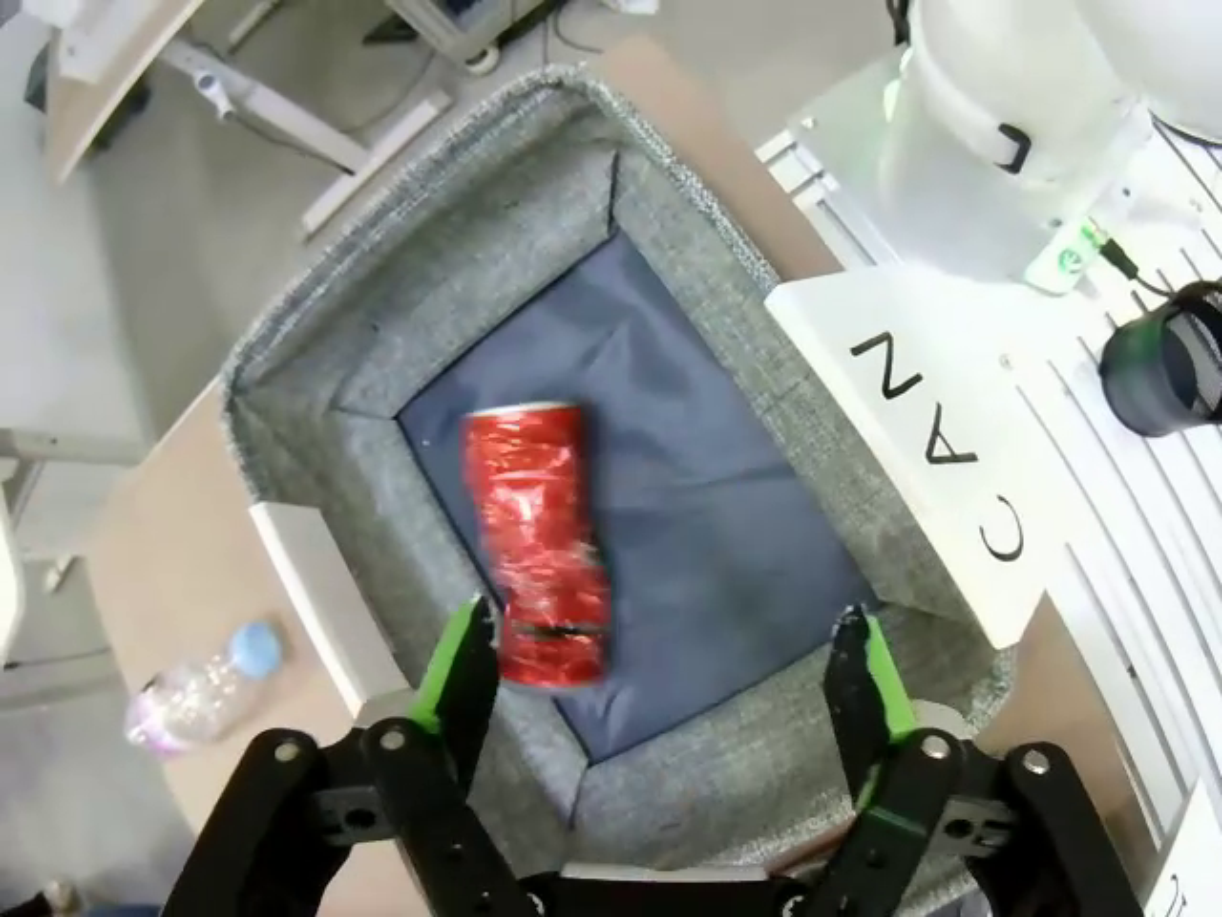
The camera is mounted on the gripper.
Question: If the photo were rotated 180 degrees, which side would the basket at <327, 352> end up on, right or left?
[a] left
[b] right
Answer: [b] right

Question: Is the basket at <327, 352> closest to the left or right edge of the photo?
[a] left
[b] right
Answer: [a] left

